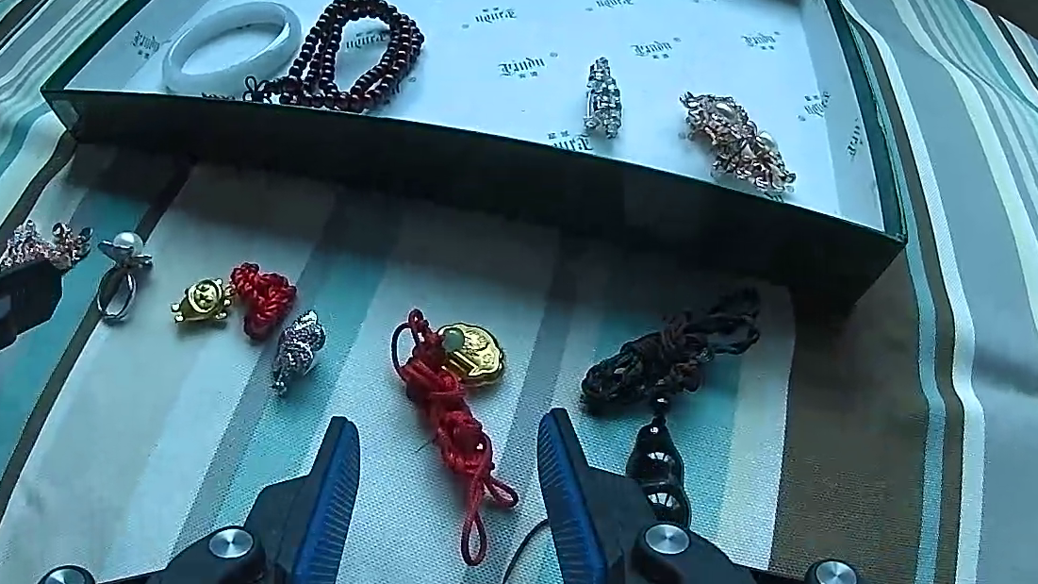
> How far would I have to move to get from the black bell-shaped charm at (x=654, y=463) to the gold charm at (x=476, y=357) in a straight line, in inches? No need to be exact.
2
